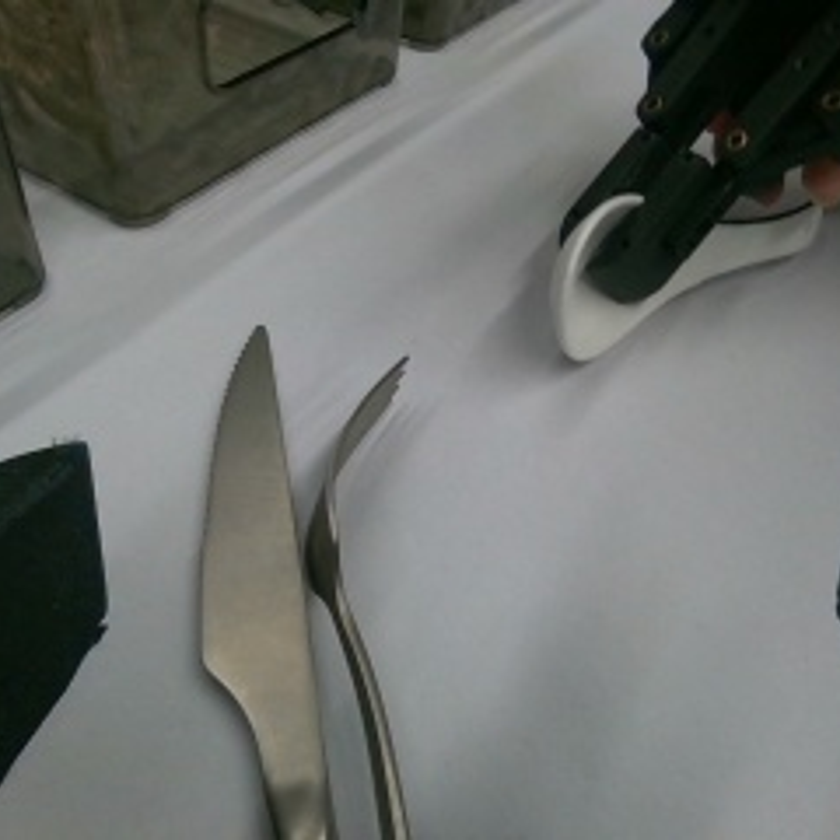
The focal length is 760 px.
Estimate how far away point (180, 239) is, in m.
0.235
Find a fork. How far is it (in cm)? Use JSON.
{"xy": [323, 540], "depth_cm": 16.2}
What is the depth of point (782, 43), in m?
0.203
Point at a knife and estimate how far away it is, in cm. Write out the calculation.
Pixel: (257, 614)
Opposite edges: (203, 592), (304, 580)
Size in pixels = √((304 - 203)² + (592 - 580)²) = 102 px
Actual size ≈ 2.0 cm
Depth = focal length × actual size / size in pixels = 760 × 2.0 / 102 = 14.9 cm
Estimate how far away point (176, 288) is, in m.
0.219
